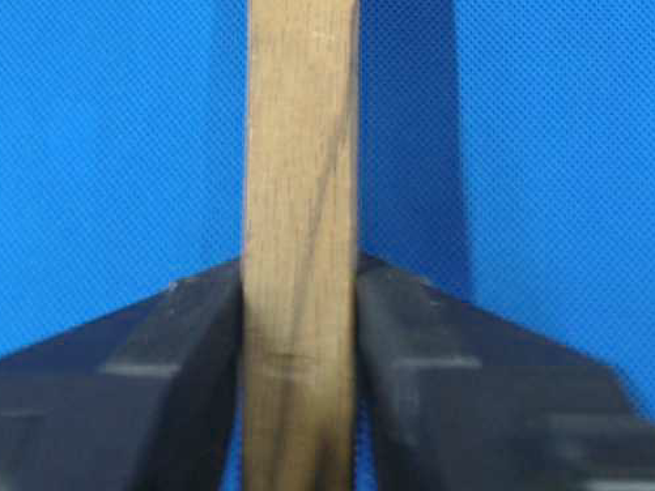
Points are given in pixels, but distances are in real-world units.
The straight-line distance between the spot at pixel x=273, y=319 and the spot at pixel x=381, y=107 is 6.0 cm.
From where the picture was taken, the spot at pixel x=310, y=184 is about 12.9 cm away.
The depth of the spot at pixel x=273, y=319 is 12.8 cm.
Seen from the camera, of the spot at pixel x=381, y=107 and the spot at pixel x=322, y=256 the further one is the spot at pixel x=381, y=107.
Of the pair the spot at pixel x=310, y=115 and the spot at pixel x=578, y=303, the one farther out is the spot at pixel x=578, y=303.
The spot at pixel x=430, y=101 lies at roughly 17.0 cm from the camera.
